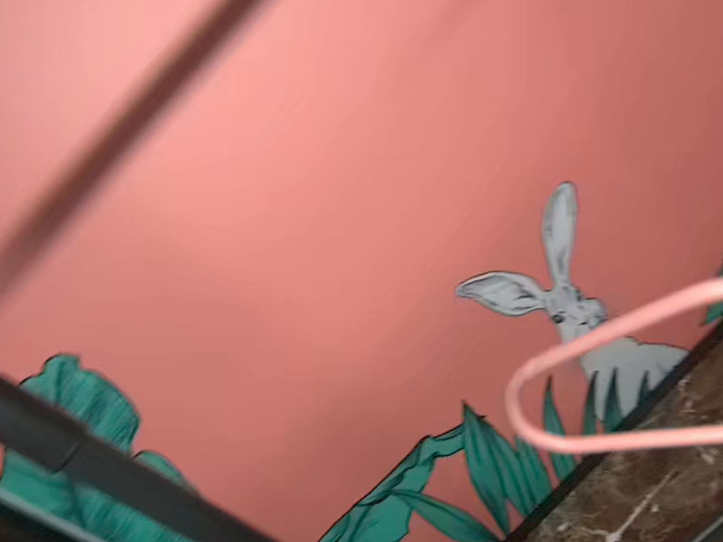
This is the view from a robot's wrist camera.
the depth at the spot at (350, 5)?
22.0 inches
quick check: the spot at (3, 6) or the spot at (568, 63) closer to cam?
The spot at (3, 6)
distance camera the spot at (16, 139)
20.7 inches
